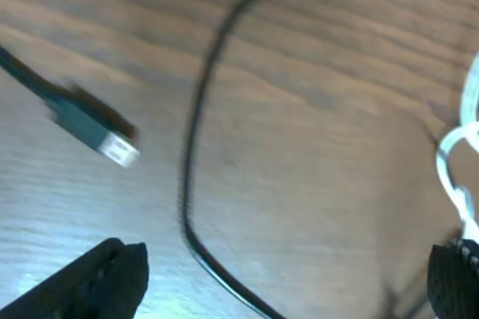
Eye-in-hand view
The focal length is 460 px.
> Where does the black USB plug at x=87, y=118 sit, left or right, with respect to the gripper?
Left.
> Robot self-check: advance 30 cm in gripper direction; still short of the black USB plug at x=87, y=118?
No.
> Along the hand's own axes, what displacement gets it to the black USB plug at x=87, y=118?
9.3 cm to the left; 2.4 cm down; 11.3 cm forward.
